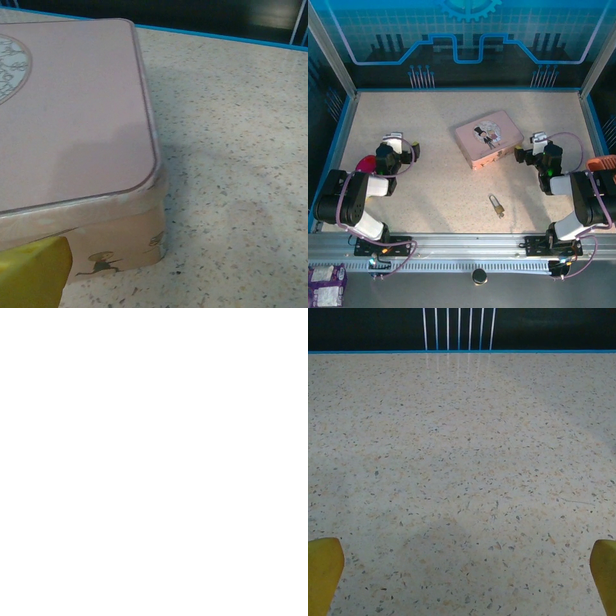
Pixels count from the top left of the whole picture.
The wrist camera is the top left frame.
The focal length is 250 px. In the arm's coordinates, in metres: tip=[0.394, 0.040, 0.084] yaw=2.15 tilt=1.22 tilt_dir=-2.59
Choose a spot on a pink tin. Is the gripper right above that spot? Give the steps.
Pink tin: pixel (63, 115)
Where the gripper would land: (188, 302)
Error right in the image ≈ -0.066 m
Error up in the image ≈ 0.061 m
Image right, in the arm's axes = (cos(yaw), sin(yaw)) = (cos(2.15), sin(2.15)) = (-0.547, 0.837)
Image up, in the arm's axes = (-sin(yaw), cos(yaw)) = (-0.837, -0.547)
Move = error right * image right + error up * image up = -0.066 * (-0.547, 0.837) + 0.061 * (-0.837, -0.547) = (-0.015, -0.089) m
New position = tip + move = (0.394, 0.040) + (-0.015, -0.089) = (0.379, -0.049) m
Distance to move = sqrt((-0.015)^2 + (-0.089)^2) = 0.090 m
Lined up (within 0.02 m)? 0.090 >= 0.02, so no
